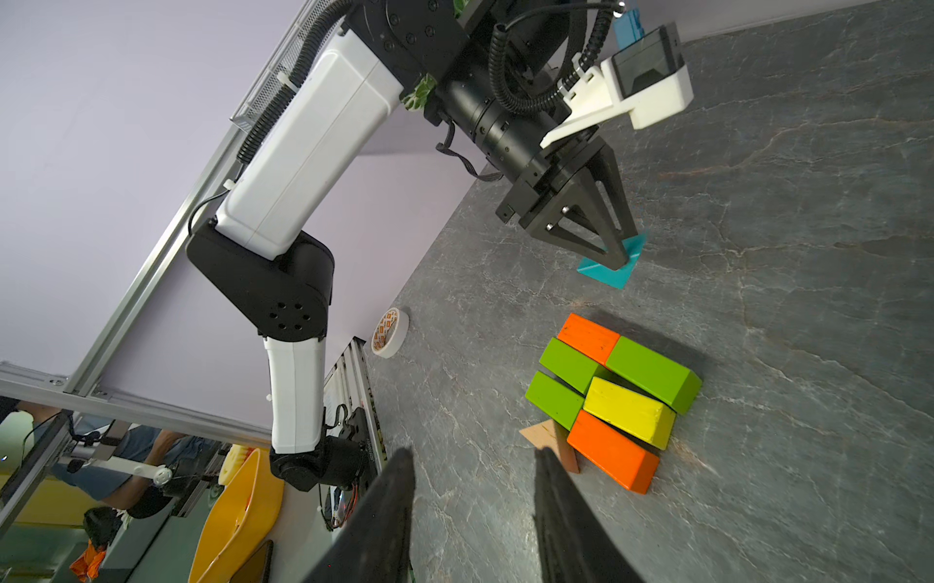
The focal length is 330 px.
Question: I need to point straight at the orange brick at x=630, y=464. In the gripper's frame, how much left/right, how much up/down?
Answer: You'd move 11.8 centimeters right and 13.2 centimeters down.

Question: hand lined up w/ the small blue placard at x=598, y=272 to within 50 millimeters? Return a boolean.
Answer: false

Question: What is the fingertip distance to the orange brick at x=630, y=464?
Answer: Distance is 20.2 centimeters.

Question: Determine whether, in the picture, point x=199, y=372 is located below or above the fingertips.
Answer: In the picture, point x=199, y=372 is above the fingertips.

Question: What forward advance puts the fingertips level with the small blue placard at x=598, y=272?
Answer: 18.7 centimeters.

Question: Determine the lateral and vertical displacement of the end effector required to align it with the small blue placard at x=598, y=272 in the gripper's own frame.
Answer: Go 10.6 centimeters right and 2.6 centimeters down.

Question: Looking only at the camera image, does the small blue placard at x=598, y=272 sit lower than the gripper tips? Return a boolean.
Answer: False.

